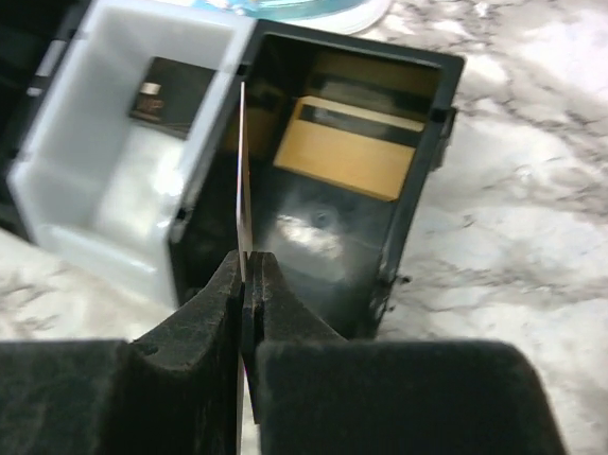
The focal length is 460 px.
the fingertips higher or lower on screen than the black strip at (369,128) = Lower
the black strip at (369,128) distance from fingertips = 18.7 cm
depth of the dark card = 34.6 cm
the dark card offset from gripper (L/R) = Left 6.3 cm
